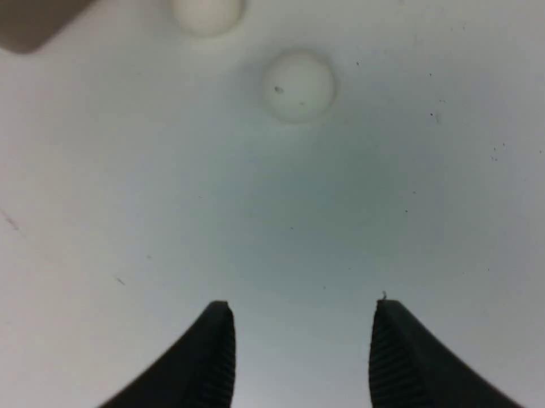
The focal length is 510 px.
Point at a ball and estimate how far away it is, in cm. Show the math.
Position in the image: (298, 81)
Edge pixels: (262, 86), (335, 86)
Apparent size = 335 - 262 = 73 px
Physical size: about 3.9 cm
Distance = focal length * physical size / apparent size = 510 * 3.9 / 73 = 27.2 cm
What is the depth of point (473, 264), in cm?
28.1
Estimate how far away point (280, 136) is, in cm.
29.5
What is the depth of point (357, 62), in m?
0.306
